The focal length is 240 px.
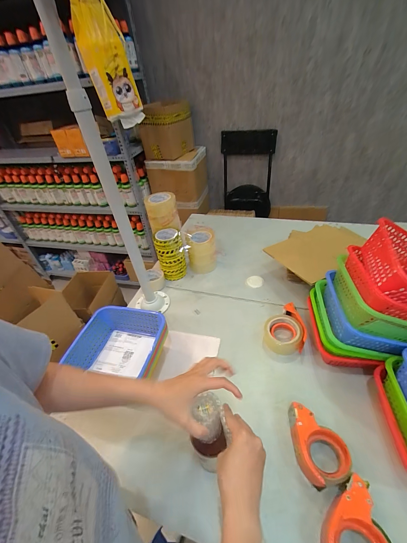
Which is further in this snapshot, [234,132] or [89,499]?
[234,132]

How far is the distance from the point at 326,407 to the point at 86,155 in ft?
4.900

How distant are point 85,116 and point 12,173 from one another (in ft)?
5.049

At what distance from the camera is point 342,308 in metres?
0.602

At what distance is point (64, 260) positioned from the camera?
2.080 metres

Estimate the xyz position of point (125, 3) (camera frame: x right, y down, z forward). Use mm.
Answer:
(-341, -1180, 1055)

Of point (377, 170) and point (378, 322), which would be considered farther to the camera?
point (377, 170)

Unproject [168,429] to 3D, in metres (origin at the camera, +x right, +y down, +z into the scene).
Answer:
(-0.084, 0.376, 0.570)

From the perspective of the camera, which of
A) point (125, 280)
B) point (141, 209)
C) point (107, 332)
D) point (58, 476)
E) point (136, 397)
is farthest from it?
point (125, 280)

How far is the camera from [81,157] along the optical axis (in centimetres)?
130.4

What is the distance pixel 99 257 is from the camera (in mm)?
2014

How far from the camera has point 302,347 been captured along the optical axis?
27.29 inches

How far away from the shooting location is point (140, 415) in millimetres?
591

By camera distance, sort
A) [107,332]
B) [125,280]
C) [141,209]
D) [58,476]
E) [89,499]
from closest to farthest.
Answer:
[58,476], [89,499], [107,332], [141,209], [125,280]

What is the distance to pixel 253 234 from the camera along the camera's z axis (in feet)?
3.825

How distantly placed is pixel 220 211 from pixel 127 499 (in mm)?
1372

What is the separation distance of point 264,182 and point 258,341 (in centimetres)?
118.1

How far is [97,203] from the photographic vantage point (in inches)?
61.78

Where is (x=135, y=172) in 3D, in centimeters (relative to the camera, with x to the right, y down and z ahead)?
(-38.4, -55.6, 135.3)

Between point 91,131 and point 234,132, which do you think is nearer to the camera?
point 91,131

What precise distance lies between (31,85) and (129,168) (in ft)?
1.954

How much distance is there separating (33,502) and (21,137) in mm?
2033

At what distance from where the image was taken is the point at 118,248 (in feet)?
5.802
